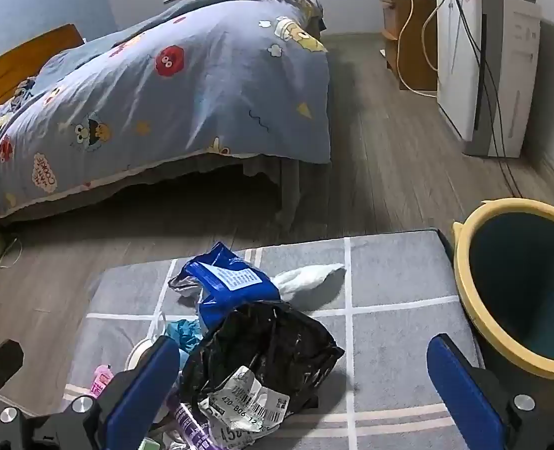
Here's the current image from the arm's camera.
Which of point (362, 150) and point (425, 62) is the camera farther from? point (425, 62)
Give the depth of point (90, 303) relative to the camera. about 414 millimetres
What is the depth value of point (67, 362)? about 604 millimetres
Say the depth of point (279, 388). about 230 millimetres
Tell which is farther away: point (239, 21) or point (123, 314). point (239, 21)
